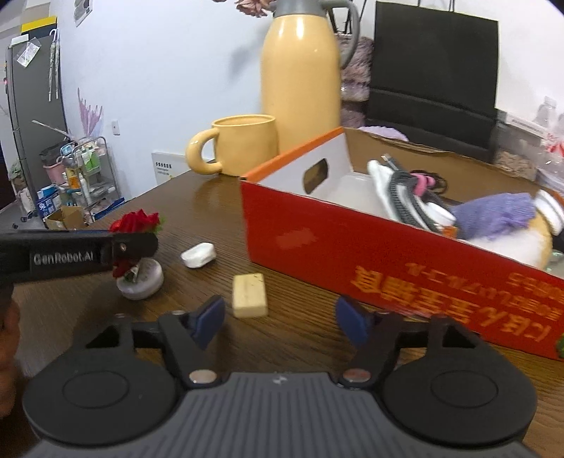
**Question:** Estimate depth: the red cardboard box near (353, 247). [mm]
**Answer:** About 153 mm.

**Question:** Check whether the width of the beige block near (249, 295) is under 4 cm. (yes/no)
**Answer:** Yes.

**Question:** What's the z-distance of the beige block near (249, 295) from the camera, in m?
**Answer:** About 0.170 m.

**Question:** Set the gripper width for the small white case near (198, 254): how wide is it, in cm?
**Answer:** About 3.0 cm.

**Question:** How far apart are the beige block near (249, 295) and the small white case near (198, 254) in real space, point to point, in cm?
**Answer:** About 6.2 cm.

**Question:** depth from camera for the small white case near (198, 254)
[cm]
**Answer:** About 20.4 cm.

